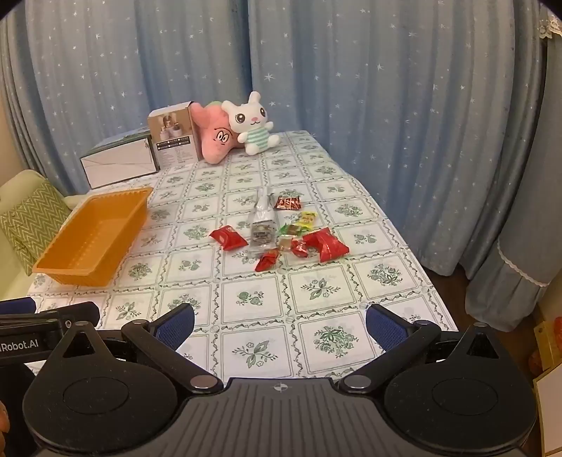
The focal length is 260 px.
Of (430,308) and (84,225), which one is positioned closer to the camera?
(430,308)

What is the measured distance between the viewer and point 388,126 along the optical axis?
87.9 centimetres

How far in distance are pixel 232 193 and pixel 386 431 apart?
588 mm

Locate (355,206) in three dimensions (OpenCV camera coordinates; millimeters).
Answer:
(153, -75, 516)

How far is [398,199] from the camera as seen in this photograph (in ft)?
3.685

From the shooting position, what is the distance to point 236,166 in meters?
0.706

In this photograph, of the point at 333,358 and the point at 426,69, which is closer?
the point at 333,358

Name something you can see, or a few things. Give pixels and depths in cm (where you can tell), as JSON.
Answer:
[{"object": "dark red packet", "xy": [287, 203], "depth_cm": 52.3}, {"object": "bigger red packet", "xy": [326, 246], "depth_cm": 39.7}, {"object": "table", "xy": [317, 291], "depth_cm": 36.6}, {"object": "empty orange tray", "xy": [56, 270], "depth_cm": 34.6}, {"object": "clear packet", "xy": [261, 232]}]

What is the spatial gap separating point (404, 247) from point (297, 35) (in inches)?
30.73

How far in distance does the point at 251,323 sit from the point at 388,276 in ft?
0.694

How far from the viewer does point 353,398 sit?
0.167 feet

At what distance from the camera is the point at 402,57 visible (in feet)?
2.254

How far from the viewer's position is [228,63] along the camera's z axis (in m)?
0.739

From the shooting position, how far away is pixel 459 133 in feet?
2.766

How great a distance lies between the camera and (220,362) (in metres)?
0.293

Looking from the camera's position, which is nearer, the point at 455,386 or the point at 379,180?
the point at 455,386

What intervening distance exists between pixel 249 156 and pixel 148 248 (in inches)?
16.78

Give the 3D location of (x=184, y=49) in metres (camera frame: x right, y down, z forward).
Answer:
(-0.367, -0.747, 0.755)
